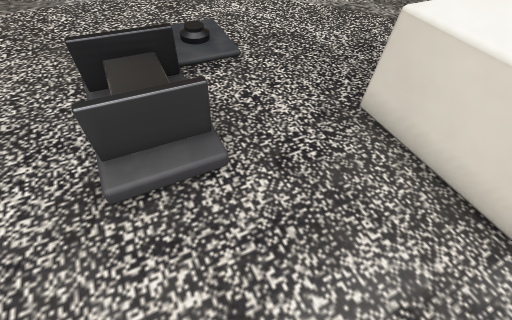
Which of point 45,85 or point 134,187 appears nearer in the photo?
point 134,187

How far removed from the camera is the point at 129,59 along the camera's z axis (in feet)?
1.02

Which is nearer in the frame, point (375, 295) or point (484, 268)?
point (375, 295)

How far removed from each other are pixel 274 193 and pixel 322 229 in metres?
0.06

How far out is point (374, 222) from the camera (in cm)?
27.3

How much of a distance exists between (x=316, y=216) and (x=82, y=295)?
0.21m

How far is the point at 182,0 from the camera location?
61.8 cm

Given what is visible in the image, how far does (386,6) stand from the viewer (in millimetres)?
670

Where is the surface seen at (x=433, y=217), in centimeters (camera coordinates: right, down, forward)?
(18.6, 6.0, 28.1)

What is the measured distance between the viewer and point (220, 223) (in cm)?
26.3

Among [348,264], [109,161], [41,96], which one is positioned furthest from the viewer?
[41,96]

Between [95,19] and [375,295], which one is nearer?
[375,295]

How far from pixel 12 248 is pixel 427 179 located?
1.393 ft

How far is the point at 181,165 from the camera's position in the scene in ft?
0.92

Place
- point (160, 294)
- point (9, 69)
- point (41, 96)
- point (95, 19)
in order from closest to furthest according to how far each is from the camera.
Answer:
point (160, 294) → point (41, 96) → point (9, 69) → point (95, 19)

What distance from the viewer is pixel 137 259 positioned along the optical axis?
236 millimetres

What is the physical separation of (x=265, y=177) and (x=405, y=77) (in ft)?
0.66

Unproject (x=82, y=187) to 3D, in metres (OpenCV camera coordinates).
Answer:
(-0.181, 0.029, 0.280)

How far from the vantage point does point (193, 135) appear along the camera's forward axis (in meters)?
0.30

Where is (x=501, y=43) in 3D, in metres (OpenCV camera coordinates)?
(0.218, -0.104, 0.239)

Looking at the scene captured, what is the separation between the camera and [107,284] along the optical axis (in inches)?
8.72

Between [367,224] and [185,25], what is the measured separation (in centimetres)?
42.2

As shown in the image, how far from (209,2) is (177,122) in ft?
1.54
